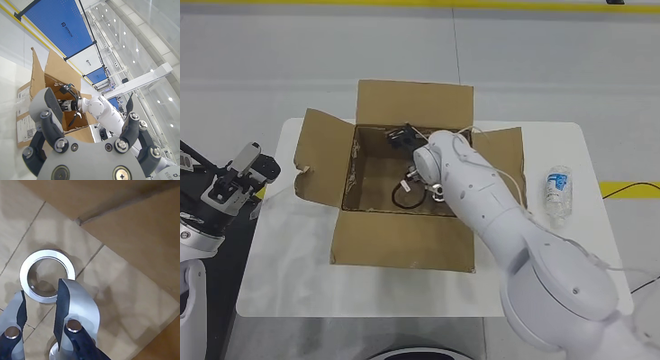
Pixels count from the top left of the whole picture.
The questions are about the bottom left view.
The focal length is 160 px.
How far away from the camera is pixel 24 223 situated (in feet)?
0.467

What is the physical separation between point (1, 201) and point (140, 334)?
19.9 cm

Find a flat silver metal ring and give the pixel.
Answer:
(48,275)

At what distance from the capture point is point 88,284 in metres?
0.166

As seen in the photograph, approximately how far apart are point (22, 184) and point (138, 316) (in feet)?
0.573

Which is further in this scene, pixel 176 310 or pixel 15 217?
pixel 176 310

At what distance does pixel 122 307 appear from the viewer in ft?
0.589

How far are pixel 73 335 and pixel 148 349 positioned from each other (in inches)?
5.69

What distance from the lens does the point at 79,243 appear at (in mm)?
158

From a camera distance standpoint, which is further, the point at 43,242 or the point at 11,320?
the point at 43,242

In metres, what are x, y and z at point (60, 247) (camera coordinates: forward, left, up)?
(0.154, 0.028, 0.019)

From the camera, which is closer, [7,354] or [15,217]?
[7,354]

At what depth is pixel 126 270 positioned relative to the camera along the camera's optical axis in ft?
0.567

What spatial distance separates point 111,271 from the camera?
0.555 feet

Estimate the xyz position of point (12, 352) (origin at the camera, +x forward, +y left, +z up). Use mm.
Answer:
(71, 38, -42)

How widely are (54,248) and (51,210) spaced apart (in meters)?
0.035

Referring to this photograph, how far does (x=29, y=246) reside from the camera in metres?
0.147

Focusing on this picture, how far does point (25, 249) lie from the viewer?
14.7cm
